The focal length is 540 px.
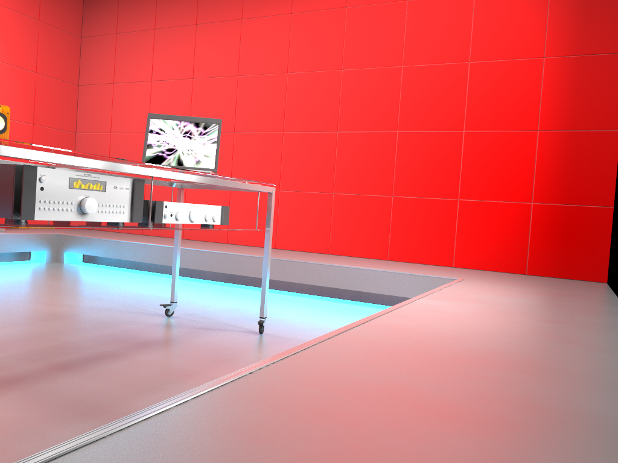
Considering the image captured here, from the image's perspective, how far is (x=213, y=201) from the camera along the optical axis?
487cm

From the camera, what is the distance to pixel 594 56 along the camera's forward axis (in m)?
3.54

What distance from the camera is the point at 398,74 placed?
4120mm

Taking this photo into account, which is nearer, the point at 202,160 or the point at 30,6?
the point at 202,160

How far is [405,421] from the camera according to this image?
83 cm

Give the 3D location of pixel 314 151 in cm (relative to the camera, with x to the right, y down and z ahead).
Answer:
(4, -67, 443)

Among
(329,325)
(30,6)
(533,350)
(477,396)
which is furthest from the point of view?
(30,6)

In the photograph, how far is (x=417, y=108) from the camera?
4.05m

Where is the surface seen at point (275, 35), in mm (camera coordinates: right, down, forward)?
(-287, -1680, 4592)

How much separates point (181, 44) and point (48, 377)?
4.05 metres

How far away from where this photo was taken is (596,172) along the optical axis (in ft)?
11.6

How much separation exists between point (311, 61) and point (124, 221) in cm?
313

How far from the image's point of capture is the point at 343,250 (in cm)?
431

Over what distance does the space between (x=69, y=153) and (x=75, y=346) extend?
877mm

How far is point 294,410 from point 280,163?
3.83m

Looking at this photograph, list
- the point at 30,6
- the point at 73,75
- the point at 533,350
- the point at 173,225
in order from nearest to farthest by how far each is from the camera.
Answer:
the point at 533,350
the point at 173,225
the point at 30,6
the point at 73,75

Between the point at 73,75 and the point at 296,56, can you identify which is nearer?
the point at 296,56

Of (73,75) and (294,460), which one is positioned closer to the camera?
(294,460)

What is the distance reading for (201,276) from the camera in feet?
13.7

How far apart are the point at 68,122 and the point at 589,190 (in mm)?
4866

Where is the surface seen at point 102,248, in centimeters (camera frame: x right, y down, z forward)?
(-169, 14, 438)

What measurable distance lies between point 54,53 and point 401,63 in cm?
351

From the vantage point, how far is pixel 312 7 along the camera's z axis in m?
4.44
